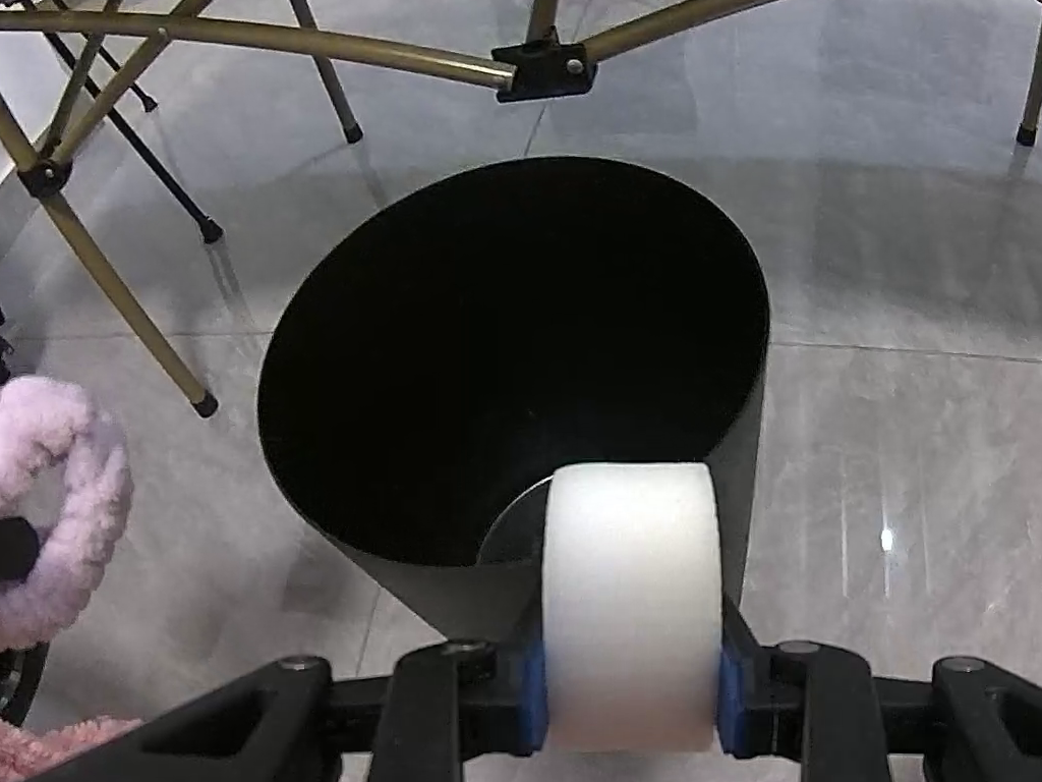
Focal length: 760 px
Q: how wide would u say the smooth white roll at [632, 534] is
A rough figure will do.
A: About 3 centimetres.
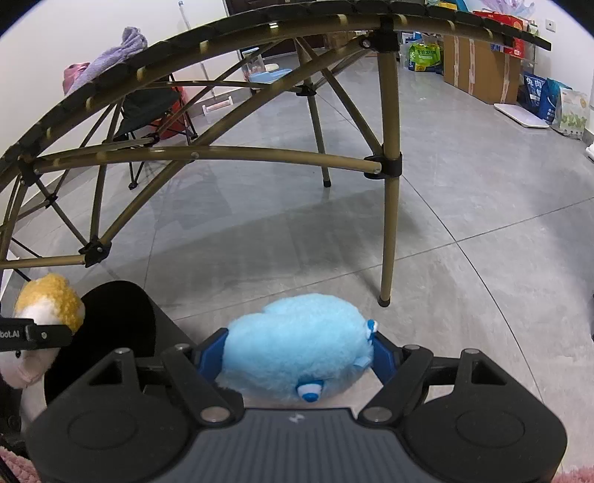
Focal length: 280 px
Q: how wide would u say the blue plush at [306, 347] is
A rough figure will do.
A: About 6 centimetres.
